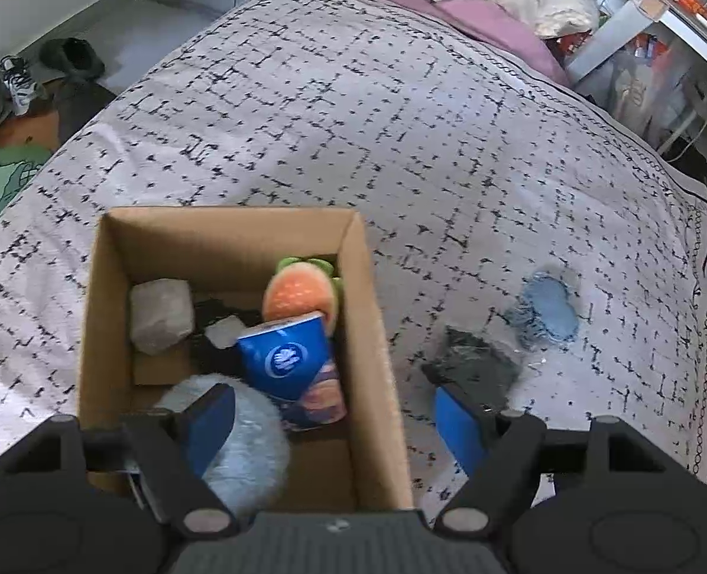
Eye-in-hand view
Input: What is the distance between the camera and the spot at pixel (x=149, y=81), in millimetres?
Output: 392 mm
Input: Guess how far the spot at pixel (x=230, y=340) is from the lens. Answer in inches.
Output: 10.7 in
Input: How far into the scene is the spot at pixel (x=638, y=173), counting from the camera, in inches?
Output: 20.8 in
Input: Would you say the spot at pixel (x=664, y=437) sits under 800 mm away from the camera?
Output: yes
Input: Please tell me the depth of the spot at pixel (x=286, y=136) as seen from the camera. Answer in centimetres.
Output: 40.1 cm
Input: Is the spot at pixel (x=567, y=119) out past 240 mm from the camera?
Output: yes
